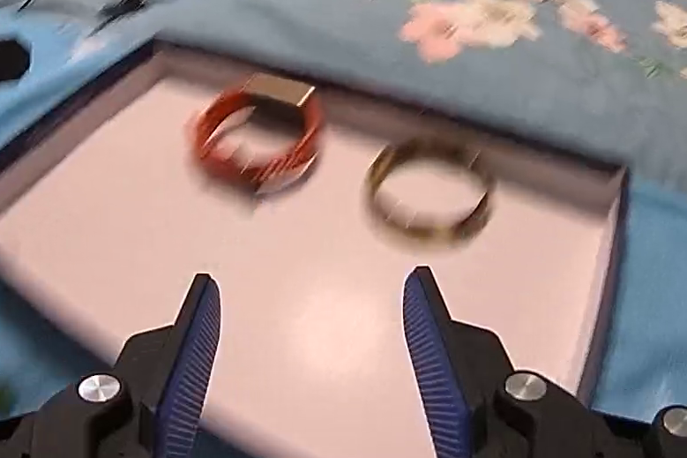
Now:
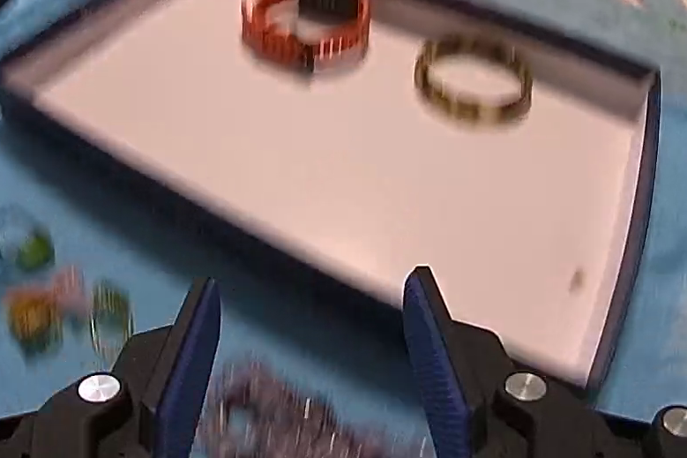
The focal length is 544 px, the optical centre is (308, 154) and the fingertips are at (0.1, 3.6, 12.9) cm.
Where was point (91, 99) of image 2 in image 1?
[40, 237]
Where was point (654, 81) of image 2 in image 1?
[625, 175]
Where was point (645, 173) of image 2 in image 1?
[610, 284]
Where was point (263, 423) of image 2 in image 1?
out of view
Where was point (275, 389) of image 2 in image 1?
out of view
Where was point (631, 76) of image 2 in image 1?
[601, 171]
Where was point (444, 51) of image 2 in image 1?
[400, 157]
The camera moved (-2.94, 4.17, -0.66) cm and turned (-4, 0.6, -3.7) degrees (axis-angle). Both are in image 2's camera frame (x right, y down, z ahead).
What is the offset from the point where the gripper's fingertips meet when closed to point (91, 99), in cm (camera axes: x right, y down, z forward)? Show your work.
Match in image 1: (40, 237)
Lens distortion: too large to triangulate
Depth ≈ 26.8 cm
Right of the camera ≈ -11.4 cm
Down from the camera ≈ -2.9 cm
From the fingertips = (right, down, depth) − fingertips = (-11.4, -2.9, 26.8) − (0.1, 3.6, 12.9) = (-11.5, -6.5, 13.9) cm
Would closing now pinch that exact spot? no
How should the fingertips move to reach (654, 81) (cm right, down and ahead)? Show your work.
Match in image 1: (625, 175)
Lens distortion: too large to triangulate
Depth ≈ 23.7 cm
Right of the camera ≈ 17.8 cm
Down from the camera ≈ -3.7 cm
From the fingertips = (right, down, depth) − fingertips = (17.8, -3.7, 23.7) − (0.1, 3.6, 12.9) = (17.7, -7.3, 10.8) cm
Would closing now pinch that exact spot? no
